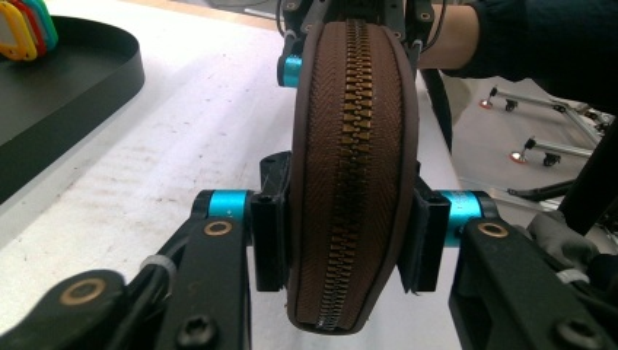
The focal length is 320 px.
The estimated depth of the pouch at [353, 146] from the camera is 71 millimeters.
The distance between the lens and the surface at [123, 231] is 175 millimeters.
From the viewpoint of this photo, the surface at [532, 177] is 1448 millimeters away.
When the surface at [472, 251] and the surface at [489, 140] are compared by distance to the camera, the closer is the surface at [472, 251].
From the pouch at [353, 146] to the surface at [123, 231] it is 159 millimeters.
Comparing the surface at [134, 273] with the surface at [563, 174], the object at greater depth is the surface at [563, 174].
The camera sees the surface at [286, 269] at a depth of 85 millimeters.
